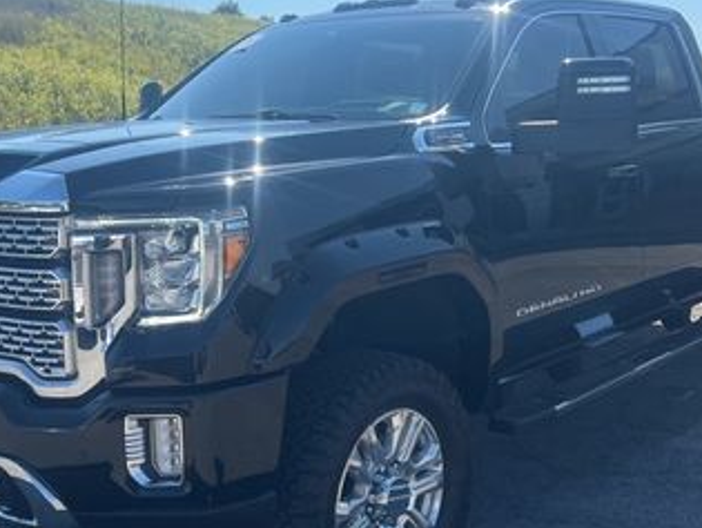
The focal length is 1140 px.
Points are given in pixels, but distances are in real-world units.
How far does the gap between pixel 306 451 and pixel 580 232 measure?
178cm

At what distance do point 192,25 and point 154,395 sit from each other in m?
51.3

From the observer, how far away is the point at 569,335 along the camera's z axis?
15.4 ft

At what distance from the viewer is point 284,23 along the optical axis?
17.7ft

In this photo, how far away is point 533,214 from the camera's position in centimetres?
426

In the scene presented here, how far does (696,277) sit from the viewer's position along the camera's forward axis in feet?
18.8

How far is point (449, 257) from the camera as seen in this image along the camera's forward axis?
149 inches

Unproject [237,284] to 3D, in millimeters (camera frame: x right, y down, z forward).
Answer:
(-315, 55, 3156)

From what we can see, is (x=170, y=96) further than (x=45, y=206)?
Yes

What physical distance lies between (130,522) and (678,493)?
2584 mm

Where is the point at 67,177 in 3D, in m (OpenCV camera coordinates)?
(-0.77, -0.24, 3.10)

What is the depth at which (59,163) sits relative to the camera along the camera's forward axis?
10.6 feet

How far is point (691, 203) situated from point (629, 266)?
0.72m

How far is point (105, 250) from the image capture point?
308 cm

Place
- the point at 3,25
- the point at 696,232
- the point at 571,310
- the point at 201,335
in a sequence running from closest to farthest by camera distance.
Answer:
the point at 201,335
the point at 571,310
the point at 696,232
the point at 3,25

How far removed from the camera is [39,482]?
10.3 ft

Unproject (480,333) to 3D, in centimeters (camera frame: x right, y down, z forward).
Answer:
(46, 25, 408)

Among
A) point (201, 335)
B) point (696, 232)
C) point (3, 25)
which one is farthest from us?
point (3, 25)

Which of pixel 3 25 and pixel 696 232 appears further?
pixel 3 25

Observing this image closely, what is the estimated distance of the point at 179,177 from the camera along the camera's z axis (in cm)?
320

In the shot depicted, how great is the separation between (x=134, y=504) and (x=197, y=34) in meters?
48.7

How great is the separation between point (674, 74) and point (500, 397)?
237cm

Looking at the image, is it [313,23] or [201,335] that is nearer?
[201,335]
